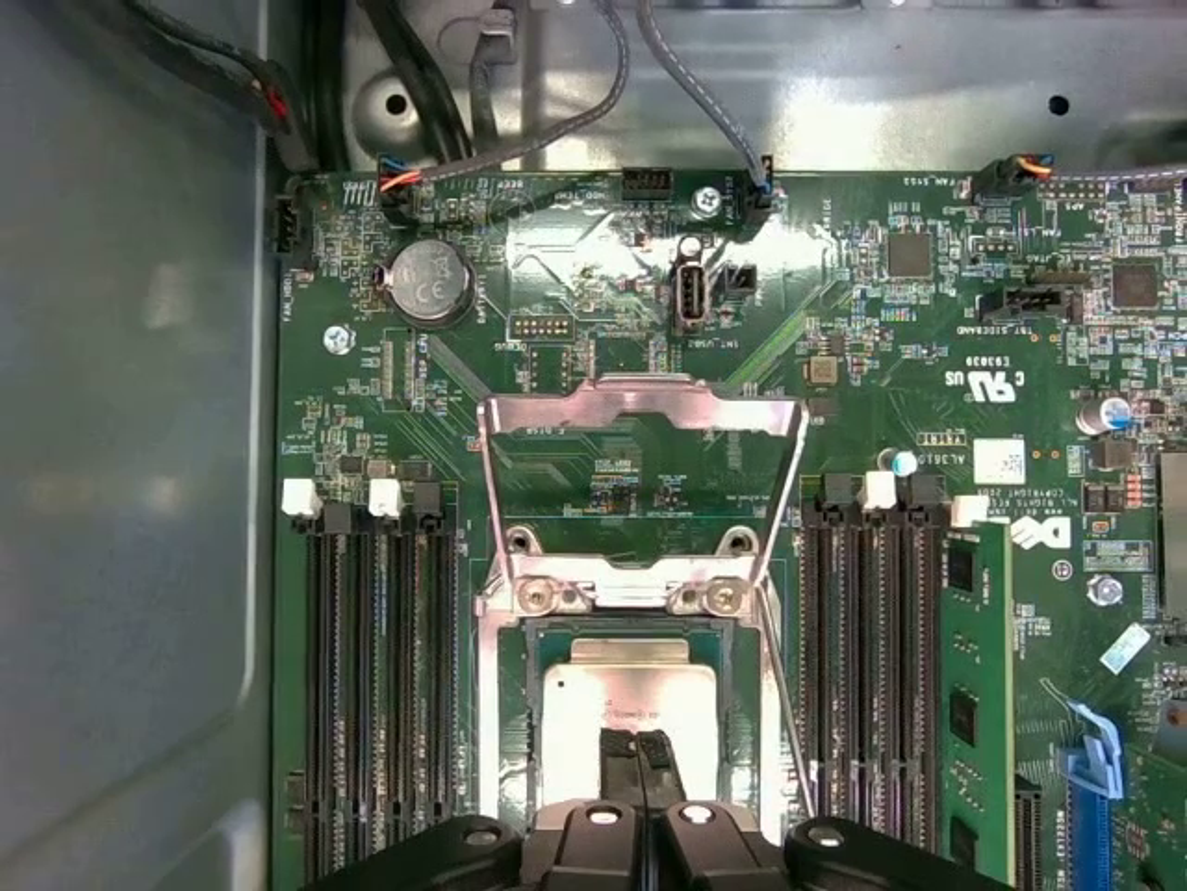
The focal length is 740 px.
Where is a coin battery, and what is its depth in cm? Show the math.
Location: (429, 279)
Edge pixels: (401, 250), (461, 314)
Apparent size = sqrt((461 - 401)**2 + (314 - 250)**2) = 88 px
True size ~ 2.2 cm
Distance = focal length * true size / apparent size = 740 * 2.2 / 88 = 18.5 cm
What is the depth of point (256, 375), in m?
0.182
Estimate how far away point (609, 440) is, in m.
0.187
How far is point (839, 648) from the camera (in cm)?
18.2
